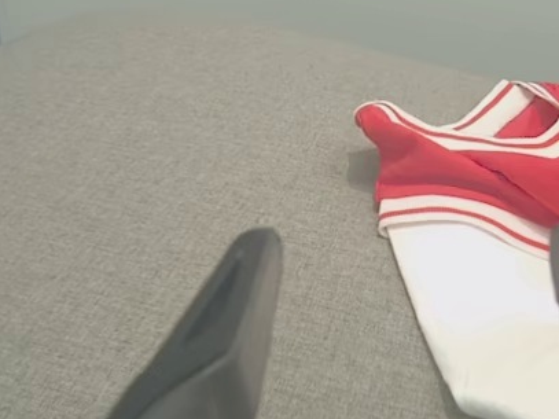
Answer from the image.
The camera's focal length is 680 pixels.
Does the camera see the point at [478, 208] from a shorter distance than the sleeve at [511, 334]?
no
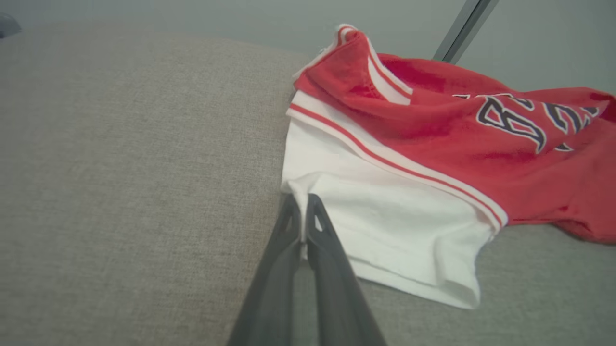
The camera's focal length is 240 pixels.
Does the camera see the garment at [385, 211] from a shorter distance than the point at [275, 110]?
yes
